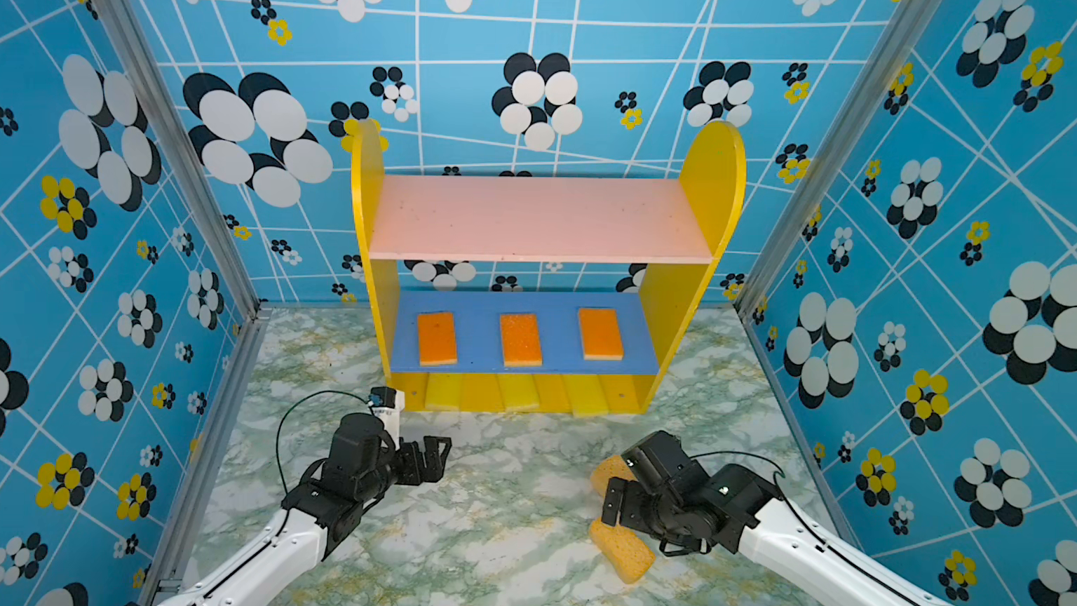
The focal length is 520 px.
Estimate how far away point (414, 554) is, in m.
0.869
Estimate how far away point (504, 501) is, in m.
0.922
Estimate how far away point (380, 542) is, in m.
0.885
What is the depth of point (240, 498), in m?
0.946
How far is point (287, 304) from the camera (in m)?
1.264
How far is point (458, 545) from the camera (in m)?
0.876
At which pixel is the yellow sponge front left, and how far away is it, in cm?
(444, 391), 104.6 cm
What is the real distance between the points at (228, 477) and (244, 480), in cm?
3.1
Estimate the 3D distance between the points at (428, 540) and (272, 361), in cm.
52.8
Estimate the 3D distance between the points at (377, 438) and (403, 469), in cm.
11.3
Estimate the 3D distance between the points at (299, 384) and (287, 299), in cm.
27.8
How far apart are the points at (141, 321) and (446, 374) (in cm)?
55.1
